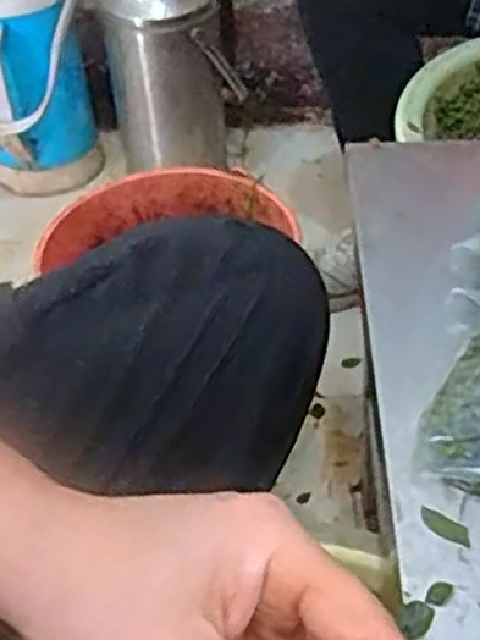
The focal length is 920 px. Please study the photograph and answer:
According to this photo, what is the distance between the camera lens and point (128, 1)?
3.695ft

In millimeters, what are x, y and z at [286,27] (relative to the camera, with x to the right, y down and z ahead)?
(68, -424, 1324)

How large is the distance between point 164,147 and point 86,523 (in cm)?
97.4

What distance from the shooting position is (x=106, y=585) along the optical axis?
287 millimetres

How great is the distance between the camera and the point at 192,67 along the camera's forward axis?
1.179 meters

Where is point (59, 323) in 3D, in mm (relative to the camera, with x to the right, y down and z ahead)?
(-99, 1, 525)

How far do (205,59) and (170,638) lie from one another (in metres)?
1.000

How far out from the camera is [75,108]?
132.3 centimetres

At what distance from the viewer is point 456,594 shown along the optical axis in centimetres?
41.6

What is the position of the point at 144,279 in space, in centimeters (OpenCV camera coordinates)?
(-5.3, -2.3, 52.9)

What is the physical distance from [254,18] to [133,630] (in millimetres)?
1177

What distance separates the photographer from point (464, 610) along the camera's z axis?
16.18 inches

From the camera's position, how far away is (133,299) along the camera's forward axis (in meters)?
0.526

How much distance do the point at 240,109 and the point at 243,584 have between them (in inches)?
47.54

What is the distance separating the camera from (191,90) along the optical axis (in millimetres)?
1198

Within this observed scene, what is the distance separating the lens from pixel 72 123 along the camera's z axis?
1.323 m
